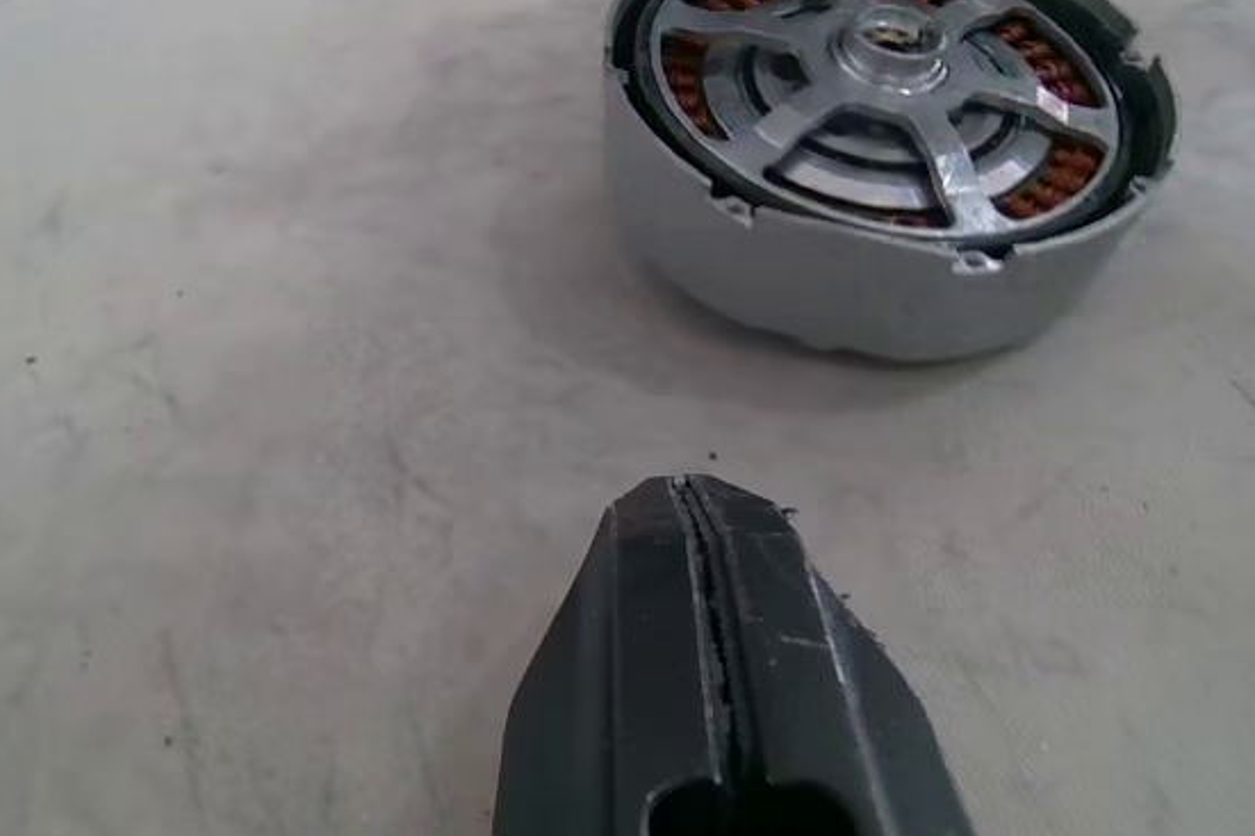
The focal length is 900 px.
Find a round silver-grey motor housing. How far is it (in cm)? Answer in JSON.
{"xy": [884, 135], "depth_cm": 13.4}
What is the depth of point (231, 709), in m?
0.105
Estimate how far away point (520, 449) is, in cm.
13.1
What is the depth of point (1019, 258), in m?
0.119
